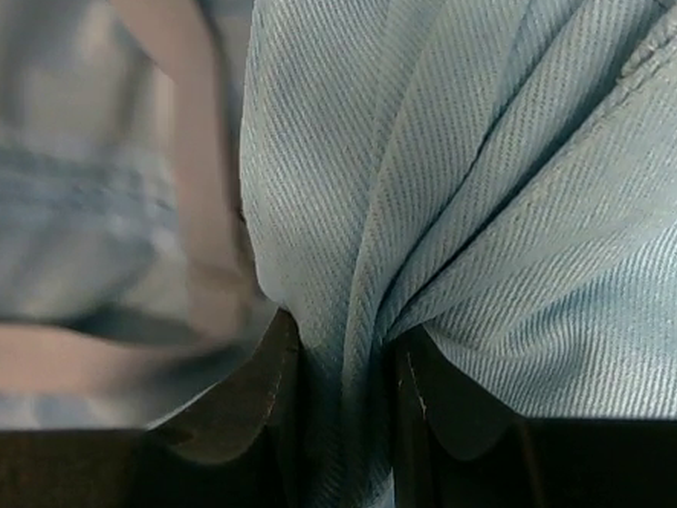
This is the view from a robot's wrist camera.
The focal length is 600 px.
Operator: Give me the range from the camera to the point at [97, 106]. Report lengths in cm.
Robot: The depth is 17 centimeters.
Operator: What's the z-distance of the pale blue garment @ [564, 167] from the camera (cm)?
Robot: I'd say 13 centimeters.
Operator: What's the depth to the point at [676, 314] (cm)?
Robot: 14 centimeters or so.
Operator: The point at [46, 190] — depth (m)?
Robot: It's 0.17 meters away.
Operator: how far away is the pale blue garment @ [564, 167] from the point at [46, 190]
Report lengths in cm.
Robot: It's about 14 centimeters.
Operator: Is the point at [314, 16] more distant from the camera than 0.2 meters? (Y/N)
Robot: N
